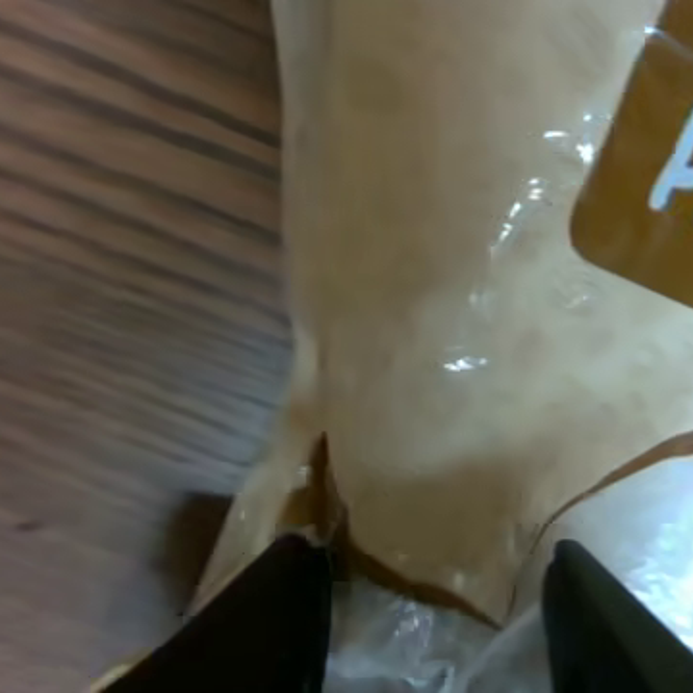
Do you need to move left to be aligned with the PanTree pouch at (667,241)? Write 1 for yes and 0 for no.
0

